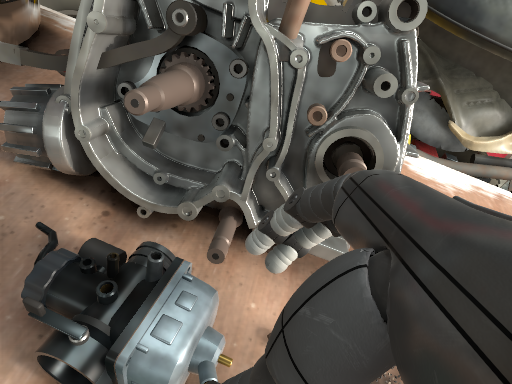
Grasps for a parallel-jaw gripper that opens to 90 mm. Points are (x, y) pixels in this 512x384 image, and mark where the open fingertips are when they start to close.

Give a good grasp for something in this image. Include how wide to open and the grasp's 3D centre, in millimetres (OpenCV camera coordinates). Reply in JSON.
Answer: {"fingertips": [[194, 242], [241, 258]], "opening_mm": 34, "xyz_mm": [-26, 41, 246]}

